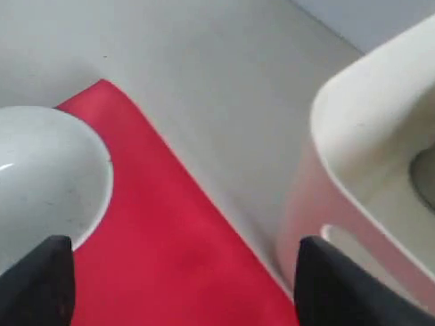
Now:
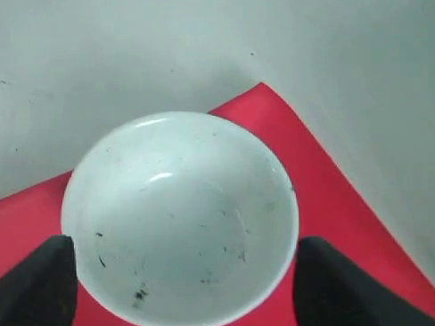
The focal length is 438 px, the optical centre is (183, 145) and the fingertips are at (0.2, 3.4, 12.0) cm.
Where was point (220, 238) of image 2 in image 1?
[66, 212]
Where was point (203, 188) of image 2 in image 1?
[50, 172]
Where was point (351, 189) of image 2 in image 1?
[176, 161]
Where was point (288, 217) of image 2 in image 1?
[106, 184]
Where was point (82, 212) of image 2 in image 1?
out of view
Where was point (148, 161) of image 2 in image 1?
out of view
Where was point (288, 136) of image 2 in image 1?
[126, 123]
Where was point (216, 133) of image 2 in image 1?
[50, 122]
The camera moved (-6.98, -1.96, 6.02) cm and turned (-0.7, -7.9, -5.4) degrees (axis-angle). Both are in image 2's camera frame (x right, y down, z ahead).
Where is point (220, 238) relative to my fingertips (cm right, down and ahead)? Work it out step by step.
Match in image 1: (66, 212)
Lens distortion: small
Without the rotation = (66, 212) rotated by (0.7, 7.9, 5.4) degrees = (124, 197)
Disparity in x = 124 - 220 = -96 px
Pixels from centre = 124 - 183 = -59 px
Depth = (focal length * move right - pixels from centre * move ahead) / disparity = (438 * (-6.98) - (-59) * 6.02) / (-96) = (-3057.24 - (-355.18)) / (-96) = -2702.06 / (-96) = 28.1 cm
Right of the camera = (x - centre x) * depth / focal length = (220 - 183) * 28.1 / 438 = 2.4 cm
Down from the camera = (y - centre y) * depth / focal length = (238 - 145) * 28.1 / 438 = 6.0 cm
Offset = (right, down, depth) - fingertips = (2.4, 6.0, 28.1) - (0.2, 3.4, 12.0) = (2.2, 2.6, 16.1) cm
If I closed now, would that point be between the fingertips? no
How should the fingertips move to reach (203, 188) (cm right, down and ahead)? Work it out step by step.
Match in image 1: (50, 172)
Lens distortion: small
Without the rotation = (50, 172) rotated by (0.7, 7.9, 5.4) degrees = (112, 156)
Disparity in x = 112 - 203 = -91 px
Pixels from centre = 112 - 183 = -71 px
Depth = (focal length * move right - pixels from centre * move ahead) / disparity = (438 * (-6.98) - (-71) * 6.02) / (-91) = (-3057.24 - (-427.42)) / (-91) = -2629.82 / (-91) = 28.9 cm
Right of the camera = (x - centre x) * depth / focal length = (203 - 183) * 28.9 / 438 = 1.3 cm
Down from the camera = (y - centre y) * depth / focal length = (188 - 145) * 28.9 / 438 = 2.8 cm
Offset = (right, down, depth) - fingertips = (1.3, 2.8, 28.9) - (0.2, 3.4, 12.0) = (1.1, -0.6, 16.9) cm
If I closed now, would that point be between the fingertips? no
